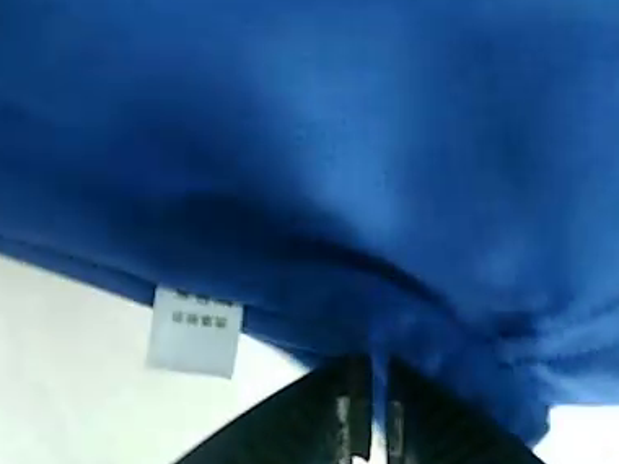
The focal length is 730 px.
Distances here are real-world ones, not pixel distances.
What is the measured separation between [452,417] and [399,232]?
32 millimetres

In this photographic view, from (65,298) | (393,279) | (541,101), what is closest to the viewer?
(541,101)

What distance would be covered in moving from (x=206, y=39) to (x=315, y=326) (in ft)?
0.169

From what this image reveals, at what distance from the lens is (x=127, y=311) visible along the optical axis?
0.517ft

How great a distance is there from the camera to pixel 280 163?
0.120 metres

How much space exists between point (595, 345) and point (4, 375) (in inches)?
5.17

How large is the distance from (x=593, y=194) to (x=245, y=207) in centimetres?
5.8

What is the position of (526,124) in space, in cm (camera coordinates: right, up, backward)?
(3.3, 1.6, -10.9)

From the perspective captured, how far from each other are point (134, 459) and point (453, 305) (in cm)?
10.0

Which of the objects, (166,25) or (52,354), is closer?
(166,25)

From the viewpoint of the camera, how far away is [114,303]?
0.157 m

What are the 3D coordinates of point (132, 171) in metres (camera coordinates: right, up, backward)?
(-0.029, 0.010, -0.130)

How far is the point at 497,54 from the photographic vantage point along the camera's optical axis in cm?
10.5

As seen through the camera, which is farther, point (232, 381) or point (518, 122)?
point (232, 381)

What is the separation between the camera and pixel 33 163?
13.3 cm

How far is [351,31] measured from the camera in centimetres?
10.8

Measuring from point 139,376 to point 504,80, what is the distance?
0.346 feet

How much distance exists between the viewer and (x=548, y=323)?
124 mm

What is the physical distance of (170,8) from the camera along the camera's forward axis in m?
0.111

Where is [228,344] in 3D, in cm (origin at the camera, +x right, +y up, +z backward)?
(-1.4, -2.0, -13.4)

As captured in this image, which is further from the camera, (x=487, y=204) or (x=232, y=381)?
(x=232, y=381)

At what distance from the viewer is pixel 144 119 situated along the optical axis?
0.404 feet

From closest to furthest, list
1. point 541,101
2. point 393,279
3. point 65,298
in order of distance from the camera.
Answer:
point 541,101 → point 393,279 → point 65,298
